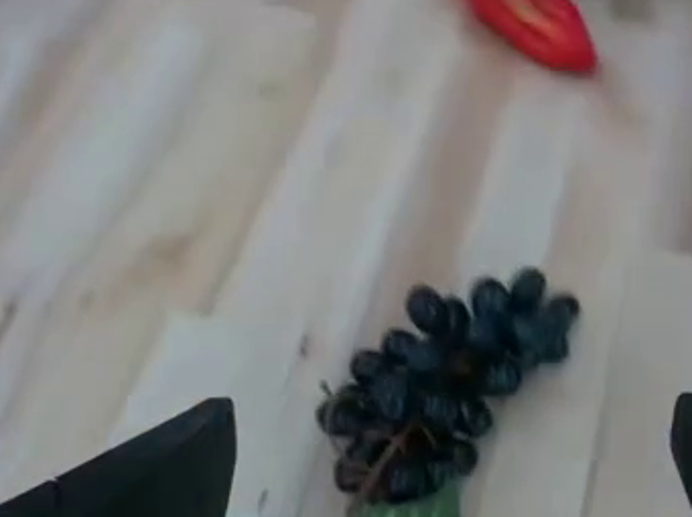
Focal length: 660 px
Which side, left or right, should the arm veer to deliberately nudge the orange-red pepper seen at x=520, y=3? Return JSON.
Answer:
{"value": "right"}
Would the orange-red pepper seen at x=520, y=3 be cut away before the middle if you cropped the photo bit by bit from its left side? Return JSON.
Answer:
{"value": "no"}
